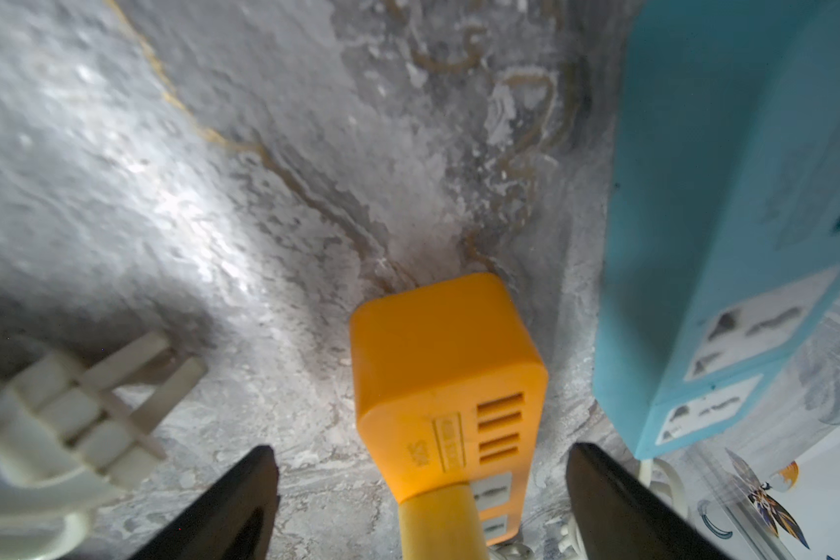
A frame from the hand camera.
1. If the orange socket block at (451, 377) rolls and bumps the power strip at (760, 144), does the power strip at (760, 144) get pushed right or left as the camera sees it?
Right
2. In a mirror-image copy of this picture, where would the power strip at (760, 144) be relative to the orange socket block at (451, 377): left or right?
Left
